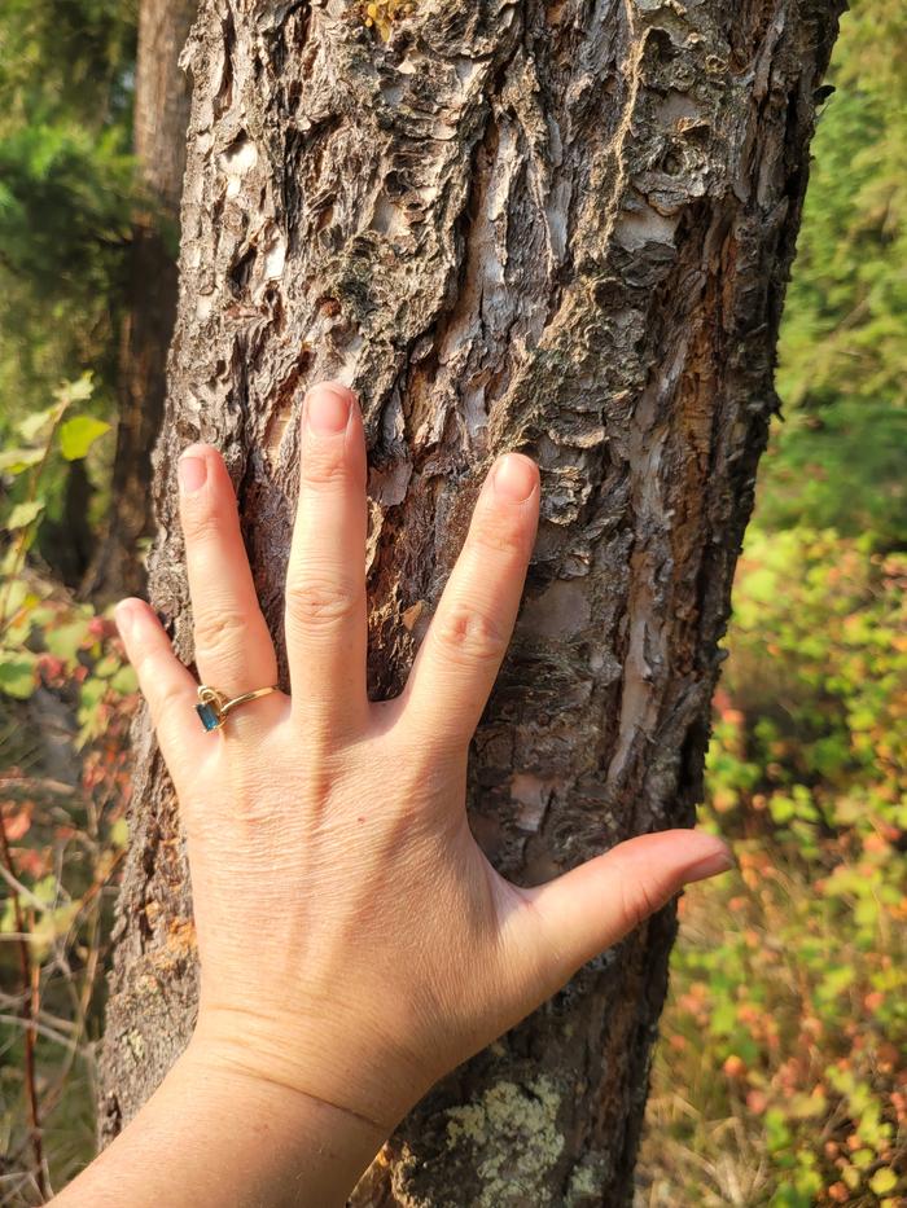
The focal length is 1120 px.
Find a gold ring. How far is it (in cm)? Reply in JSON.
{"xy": [222, 704], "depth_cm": 26.3}
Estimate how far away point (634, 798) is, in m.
0.296
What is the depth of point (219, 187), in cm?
26.7
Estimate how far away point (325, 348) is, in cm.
25.7
